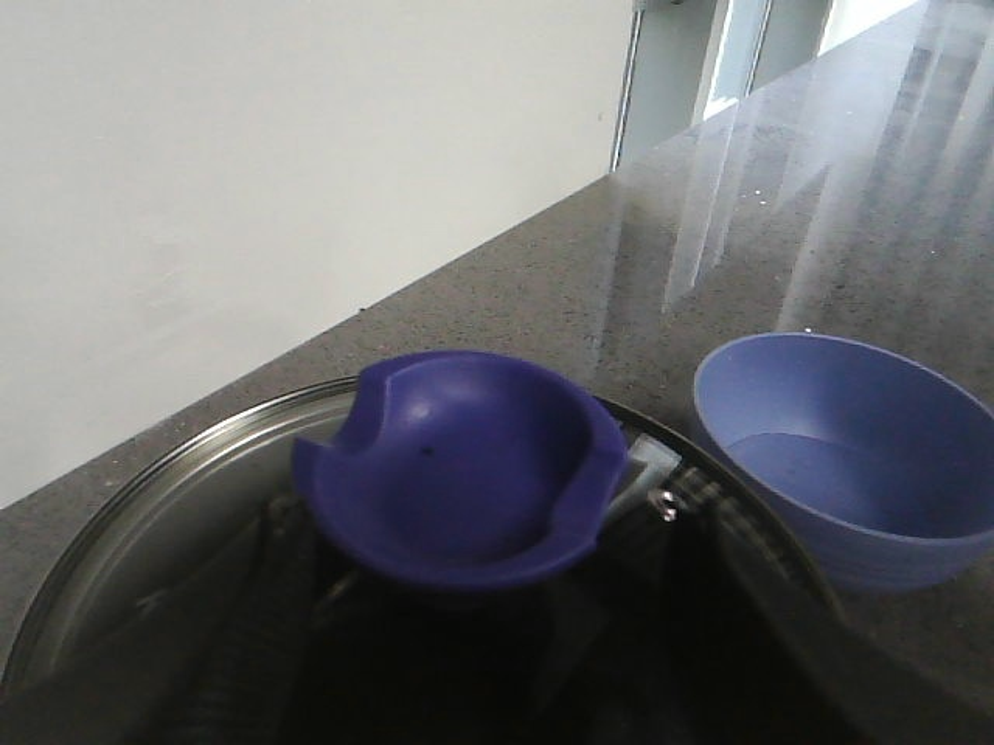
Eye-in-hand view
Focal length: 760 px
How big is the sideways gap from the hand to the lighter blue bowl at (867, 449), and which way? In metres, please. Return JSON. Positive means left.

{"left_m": -0.204}

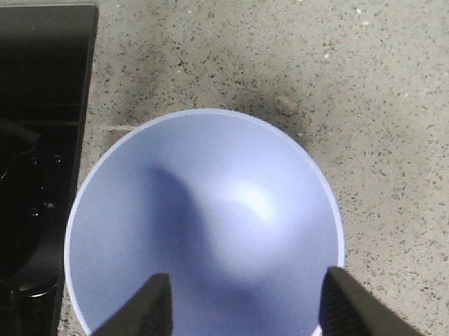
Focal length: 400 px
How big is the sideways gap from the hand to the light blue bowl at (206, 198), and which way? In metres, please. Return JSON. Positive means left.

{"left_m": 0.028}

